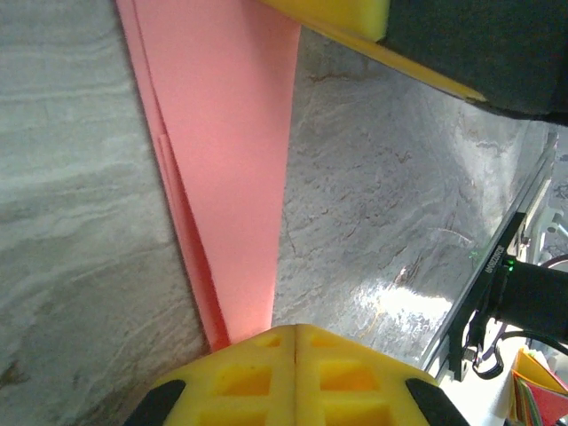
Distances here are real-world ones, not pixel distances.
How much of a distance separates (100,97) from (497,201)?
0.332 metres

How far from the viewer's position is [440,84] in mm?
72

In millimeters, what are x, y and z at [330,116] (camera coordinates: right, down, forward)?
(14, -32, 115)

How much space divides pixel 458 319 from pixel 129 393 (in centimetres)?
26.7

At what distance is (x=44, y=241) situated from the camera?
0.204 feet

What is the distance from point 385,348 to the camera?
0.608 feet

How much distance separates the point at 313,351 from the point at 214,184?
0.045m

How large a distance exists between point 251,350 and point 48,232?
0.046m

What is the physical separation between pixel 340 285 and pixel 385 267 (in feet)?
0.124

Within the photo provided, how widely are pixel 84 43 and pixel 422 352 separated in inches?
9.72

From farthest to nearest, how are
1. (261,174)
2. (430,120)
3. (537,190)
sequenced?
(537,190)
(430,120)
(261,174)

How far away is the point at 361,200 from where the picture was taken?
139 mm

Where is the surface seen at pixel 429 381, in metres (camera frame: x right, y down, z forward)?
(0.026, 0.031, 0.064)

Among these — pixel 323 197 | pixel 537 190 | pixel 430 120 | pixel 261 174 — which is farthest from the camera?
pixel 537 190

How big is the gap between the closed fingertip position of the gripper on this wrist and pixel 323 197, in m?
0.050

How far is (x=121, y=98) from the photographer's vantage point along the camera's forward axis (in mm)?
67

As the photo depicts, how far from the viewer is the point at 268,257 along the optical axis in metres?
0.106

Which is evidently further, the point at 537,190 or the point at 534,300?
the point at 537,190

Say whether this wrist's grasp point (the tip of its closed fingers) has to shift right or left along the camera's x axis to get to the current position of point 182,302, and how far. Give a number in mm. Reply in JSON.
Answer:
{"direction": "left", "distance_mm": 28}

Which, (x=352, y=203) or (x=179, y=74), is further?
(x=352, y=203)

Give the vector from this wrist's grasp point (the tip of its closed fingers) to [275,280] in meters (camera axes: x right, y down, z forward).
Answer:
(-0.005, -0.014, 0.017)

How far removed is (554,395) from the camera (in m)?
0.570

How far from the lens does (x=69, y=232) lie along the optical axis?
6.5 cm

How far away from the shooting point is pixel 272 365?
0.070m

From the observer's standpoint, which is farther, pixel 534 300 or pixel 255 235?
pixel 534 300

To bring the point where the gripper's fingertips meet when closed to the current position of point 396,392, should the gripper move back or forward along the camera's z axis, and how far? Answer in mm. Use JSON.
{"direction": "back", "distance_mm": 34}

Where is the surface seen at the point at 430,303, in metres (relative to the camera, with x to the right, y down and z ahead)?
(0.093, 0.059, 0.227)
